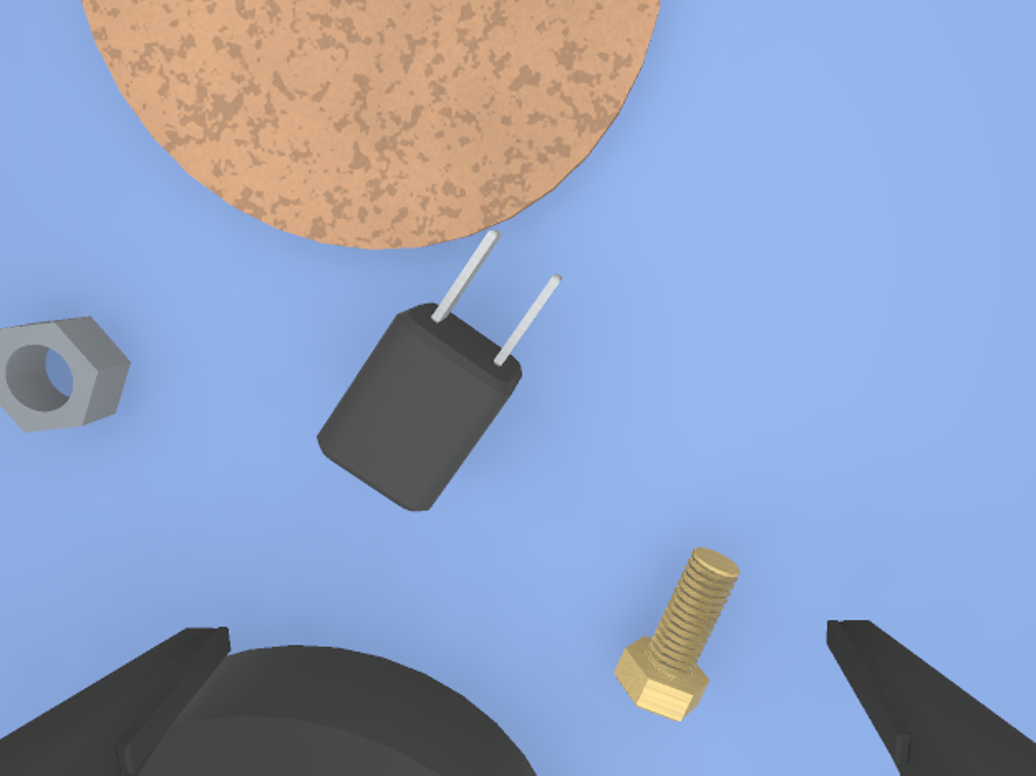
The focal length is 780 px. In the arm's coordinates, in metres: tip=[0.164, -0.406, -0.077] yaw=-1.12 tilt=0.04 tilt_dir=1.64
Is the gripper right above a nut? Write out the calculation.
Nut: pixel (32, 383)
Spot straight below the gripper: (536, 592)
Error right in the picture ≈ -0.094 m
Error up in the picture ≈ 0.044 m
Picture right, in the arm's axes = (cos(yaw), sin(yaw)) = (cos(-1.12), sin(-1.12)) = (0.436, -0.900)
Picture up, in the arm's axes = (-sin(yaw), cos(yaw)) = (0.900, 0.436)
Move = error right * picture right + error up * picture up = -0.094 * (0.436, -0.900) + 0.044 * (0.900, 0.436) = (-0.001, 0.104) m
New position = tip + move = (0.164, -0.406) + (-0.001, 0.104) = (0.163, -0.302) m
Length of the move = sqrt((-0.001)^2 + 0.104^2) = 0.104 m
Lined up (within 0.02 m)? 0.104 >= 0.02, so no
